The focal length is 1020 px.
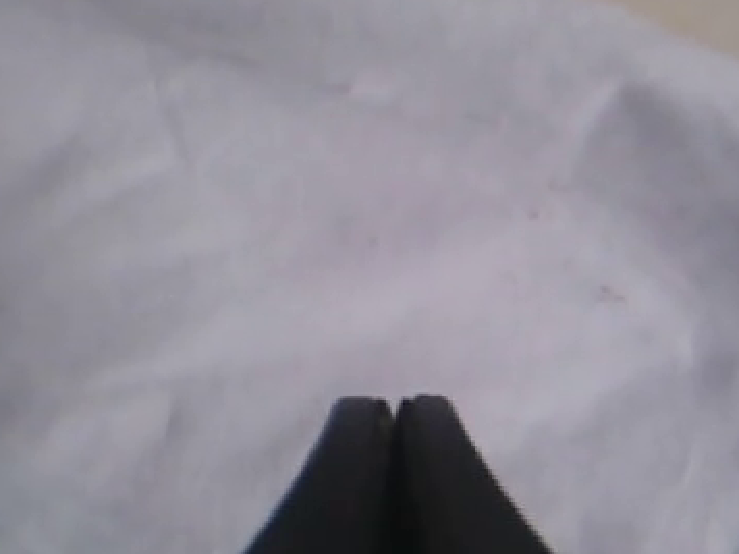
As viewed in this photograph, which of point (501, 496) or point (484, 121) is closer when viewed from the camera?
point (501, 496)

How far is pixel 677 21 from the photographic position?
17.8 centimetres

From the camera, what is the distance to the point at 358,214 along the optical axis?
0.169 metres

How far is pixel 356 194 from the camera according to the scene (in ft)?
0.556

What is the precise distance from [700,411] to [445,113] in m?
0.068

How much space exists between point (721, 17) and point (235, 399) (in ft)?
0.353

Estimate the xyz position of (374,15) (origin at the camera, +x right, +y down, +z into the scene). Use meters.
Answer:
(0.001, -0.044, 0.170)

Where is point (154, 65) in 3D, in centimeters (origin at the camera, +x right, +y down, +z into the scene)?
(-3.5, -3.4, 16.5)

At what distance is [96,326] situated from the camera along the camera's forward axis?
16.3 cm

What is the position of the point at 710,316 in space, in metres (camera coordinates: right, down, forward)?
(0.059, 0.007, 0.179)

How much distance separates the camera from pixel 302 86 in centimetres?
16.8

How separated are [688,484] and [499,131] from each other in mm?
68

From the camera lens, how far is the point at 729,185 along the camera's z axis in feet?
0.588

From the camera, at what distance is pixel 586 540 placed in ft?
0.575

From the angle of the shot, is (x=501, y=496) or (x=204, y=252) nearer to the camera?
(x=501, y=496)

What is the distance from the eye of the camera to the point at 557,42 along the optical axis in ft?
0.573

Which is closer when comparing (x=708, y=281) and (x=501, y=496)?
(x=501, y=496)

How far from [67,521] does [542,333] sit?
3.21 inches

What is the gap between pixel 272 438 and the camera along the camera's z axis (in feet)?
0.550

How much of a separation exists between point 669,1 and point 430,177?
54mm

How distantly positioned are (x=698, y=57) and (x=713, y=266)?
3.7 cm
